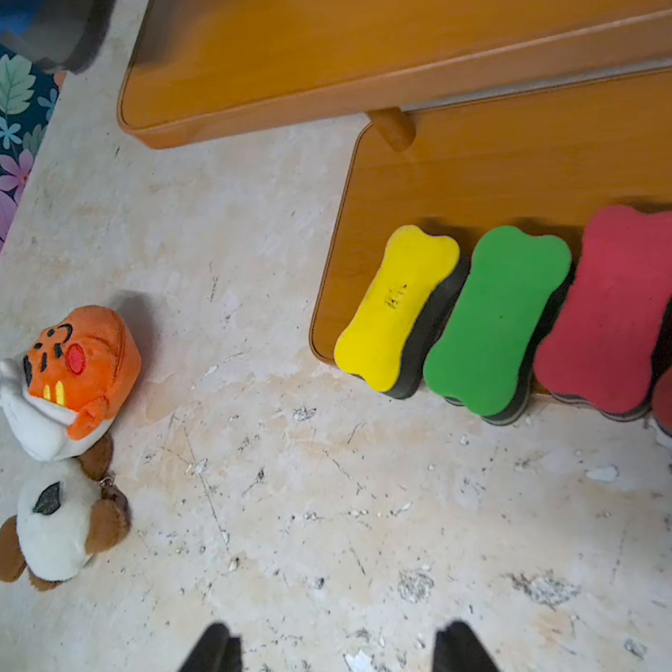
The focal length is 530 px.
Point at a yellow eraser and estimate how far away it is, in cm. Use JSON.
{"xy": [399, 314], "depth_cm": 23.3}
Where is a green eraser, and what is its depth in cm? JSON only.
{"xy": [478, 370], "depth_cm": 20.8}
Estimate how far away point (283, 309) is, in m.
0.316
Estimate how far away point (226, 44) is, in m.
0.159
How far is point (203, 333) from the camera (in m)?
0.349
